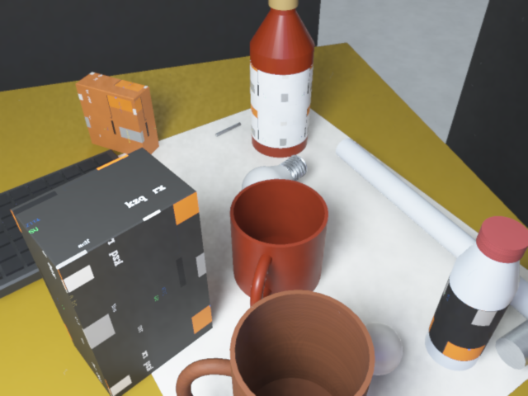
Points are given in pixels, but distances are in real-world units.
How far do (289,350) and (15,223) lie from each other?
0.307 metres

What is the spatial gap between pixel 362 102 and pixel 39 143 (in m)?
0.428

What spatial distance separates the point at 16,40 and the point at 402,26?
2.301 metres

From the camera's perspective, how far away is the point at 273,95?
545 millimetres

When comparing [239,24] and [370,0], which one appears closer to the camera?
[239,24]

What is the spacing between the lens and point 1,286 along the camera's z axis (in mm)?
443

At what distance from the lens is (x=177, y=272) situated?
0.352 meters

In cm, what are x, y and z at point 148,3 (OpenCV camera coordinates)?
(-19.4, -32.5, 84.1)

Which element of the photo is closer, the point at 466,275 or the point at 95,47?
the point at 466,275

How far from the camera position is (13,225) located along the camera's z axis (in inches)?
19.44

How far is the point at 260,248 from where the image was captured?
0.399 metres

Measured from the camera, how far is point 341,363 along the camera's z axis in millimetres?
345

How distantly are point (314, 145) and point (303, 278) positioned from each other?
23.5 cm

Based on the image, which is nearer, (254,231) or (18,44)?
(254,231)

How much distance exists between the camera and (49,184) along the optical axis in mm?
539

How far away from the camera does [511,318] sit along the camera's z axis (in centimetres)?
43.6

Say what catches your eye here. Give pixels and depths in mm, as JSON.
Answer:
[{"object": "box", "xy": [122, 265], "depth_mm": 309}]

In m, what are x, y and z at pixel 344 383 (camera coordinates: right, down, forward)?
(0.056, 0.130, 0.352)
